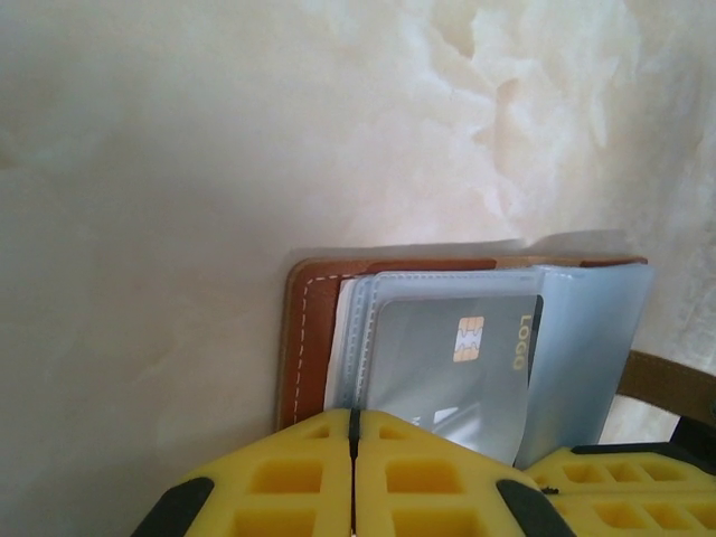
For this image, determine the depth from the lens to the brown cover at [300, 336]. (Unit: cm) 8.3 cm
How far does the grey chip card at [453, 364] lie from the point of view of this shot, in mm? 107 mm
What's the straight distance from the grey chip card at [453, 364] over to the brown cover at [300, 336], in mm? 43 mm
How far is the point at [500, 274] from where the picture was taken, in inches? 4.4 in
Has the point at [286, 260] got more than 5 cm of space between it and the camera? Yes
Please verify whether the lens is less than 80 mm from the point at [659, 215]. No
